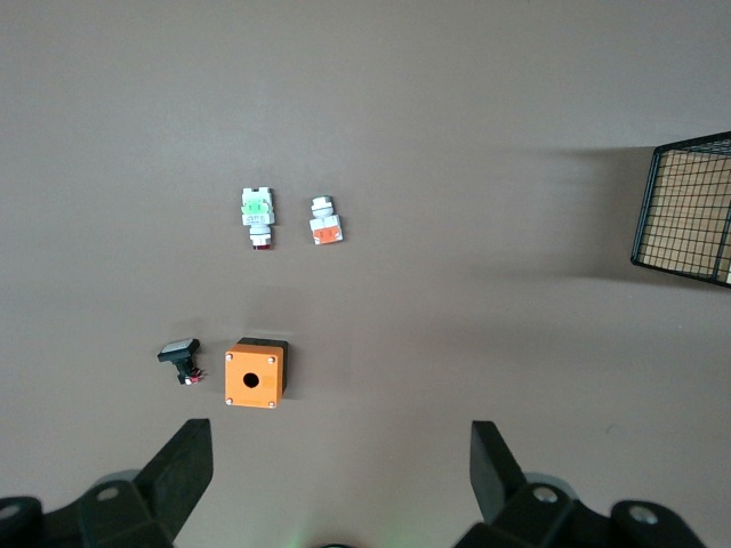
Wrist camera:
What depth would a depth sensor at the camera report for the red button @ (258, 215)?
about 59.5 cm

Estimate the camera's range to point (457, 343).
about 63.7 cm

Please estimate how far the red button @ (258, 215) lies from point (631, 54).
about 52.5 cm

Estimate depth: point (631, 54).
about 56.1 cm

